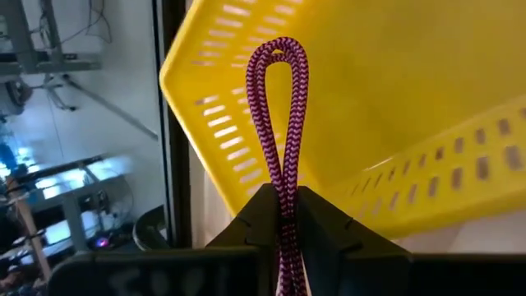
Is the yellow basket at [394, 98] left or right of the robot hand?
Right
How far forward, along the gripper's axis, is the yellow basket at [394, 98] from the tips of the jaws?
Approx. 2.7 cm
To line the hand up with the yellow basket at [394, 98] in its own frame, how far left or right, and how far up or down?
Right: 5.0 cm; up: 3.6 cm
